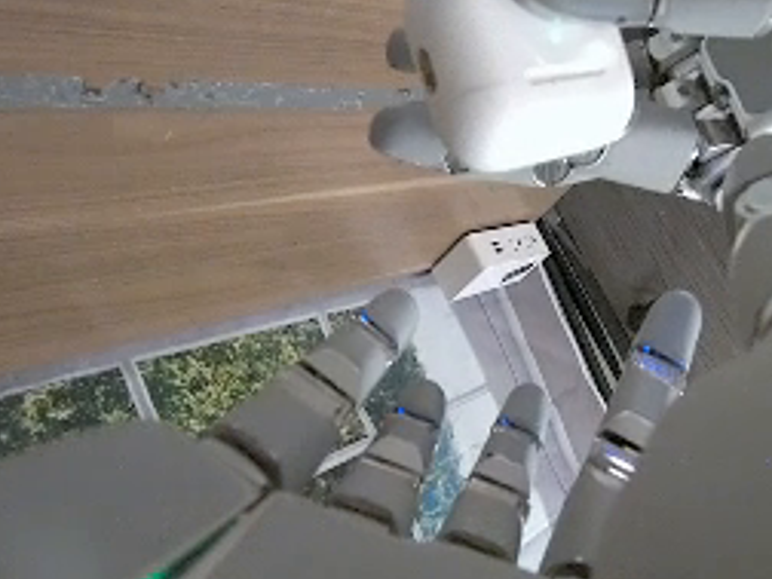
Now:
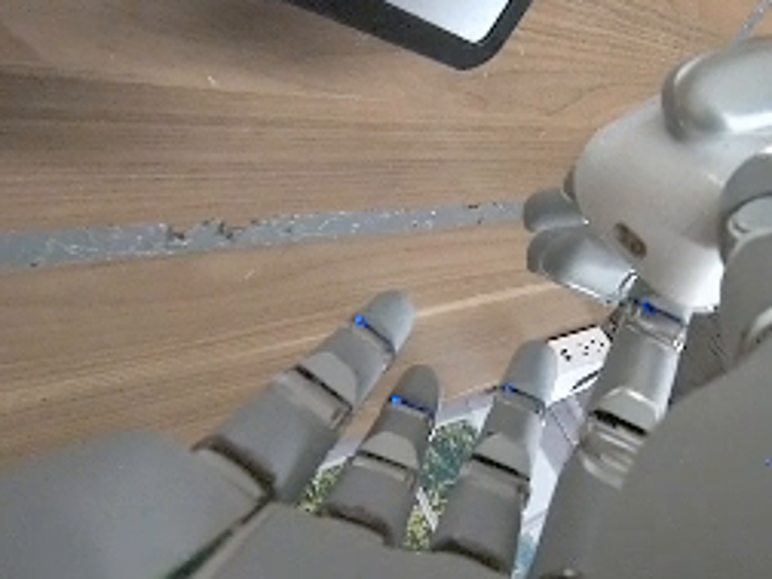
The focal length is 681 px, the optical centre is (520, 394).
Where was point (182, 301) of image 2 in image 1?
[97, 156]
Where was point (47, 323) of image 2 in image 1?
out of view
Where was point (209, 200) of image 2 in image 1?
[126, 58]
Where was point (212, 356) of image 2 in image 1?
[129, 213]
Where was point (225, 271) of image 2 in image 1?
[142, 130]
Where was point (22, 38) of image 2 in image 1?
out of view
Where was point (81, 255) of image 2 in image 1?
out of view
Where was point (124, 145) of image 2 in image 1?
out of view
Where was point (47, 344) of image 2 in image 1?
out of view
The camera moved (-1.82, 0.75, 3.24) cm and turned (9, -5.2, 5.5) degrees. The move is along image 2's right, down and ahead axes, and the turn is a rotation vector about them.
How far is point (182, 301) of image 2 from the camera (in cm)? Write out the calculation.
Match in image 1: (97, 156)
Lens distortion: small, but non-square pixels can throw off triangulation
Estimated depth ~ 33.6 cm
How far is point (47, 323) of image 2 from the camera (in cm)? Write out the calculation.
Match in image 1: out of view, so can't triangulate
Estimated depth ~ 29.3 cm
